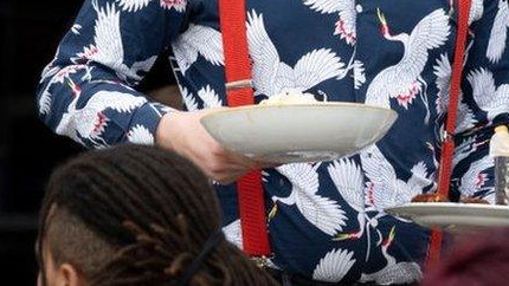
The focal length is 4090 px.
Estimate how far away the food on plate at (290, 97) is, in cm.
578.1
